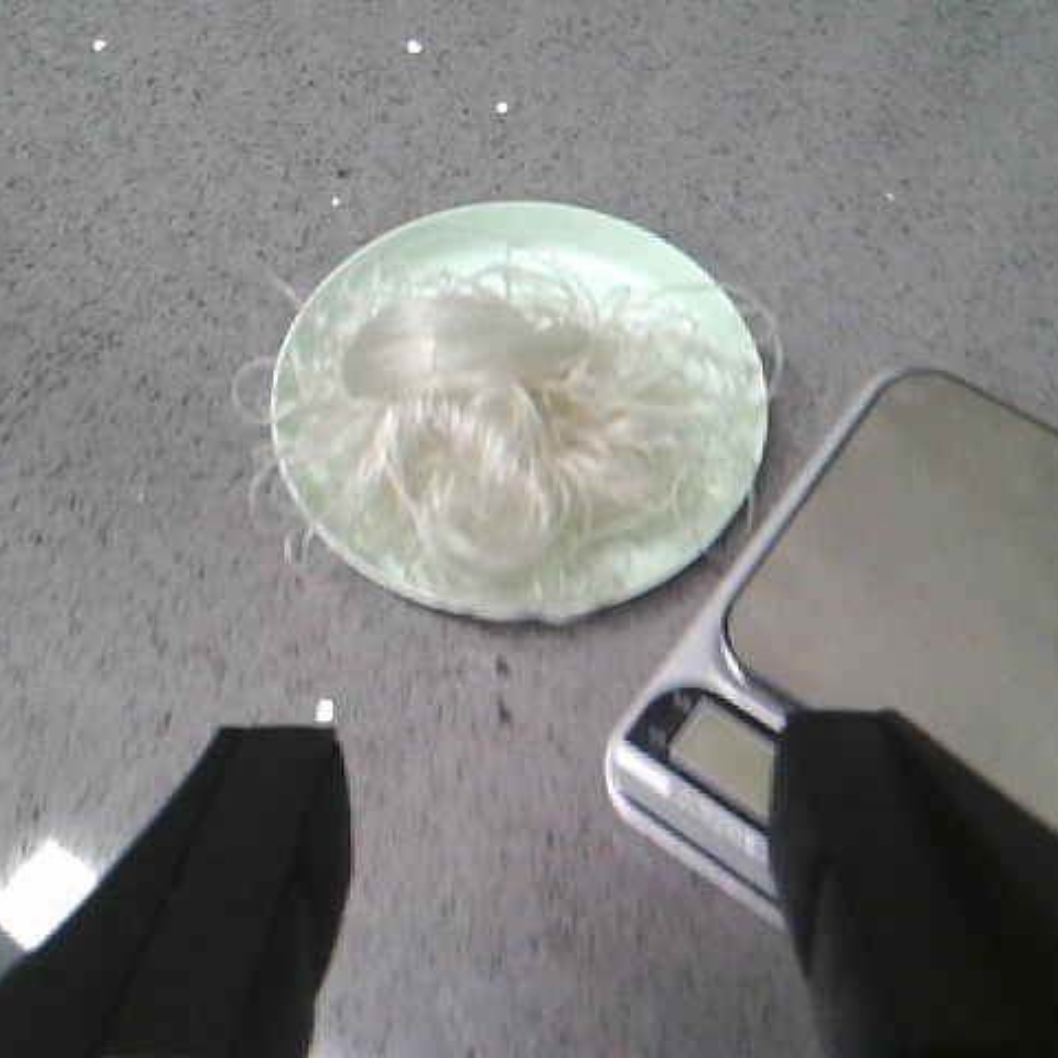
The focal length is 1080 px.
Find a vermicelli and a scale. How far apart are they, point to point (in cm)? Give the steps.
Vermicelli: pixel (501, 422), depth ≈ 33.7 cm
Scale: pixel (962, 620), depth ≈ 35.0 cm
Offset across the image ≈ 16.0 cm
Depth offset = 35.0 − 33.7 = 1.3 cm
Total distance = √(offset across the image² + depth offset²) = √(16.0² + 1.3²) = 16.1 cm
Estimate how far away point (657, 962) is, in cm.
33.5
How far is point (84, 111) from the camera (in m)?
0.49
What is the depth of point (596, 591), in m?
0.37
